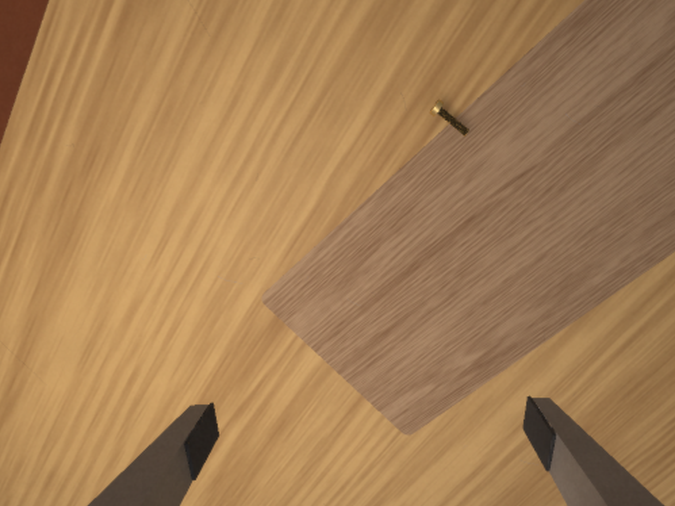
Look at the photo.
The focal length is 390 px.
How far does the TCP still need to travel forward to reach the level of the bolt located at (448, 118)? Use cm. Around 20.9 centimeters to go.
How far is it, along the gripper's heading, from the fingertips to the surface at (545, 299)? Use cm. 21.7 centimeters or so.
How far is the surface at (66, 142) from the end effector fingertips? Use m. About 0.330 meters from the surface at (66, 142).
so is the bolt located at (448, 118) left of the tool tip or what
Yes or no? No.
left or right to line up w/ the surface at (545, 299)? Right, no doubt.
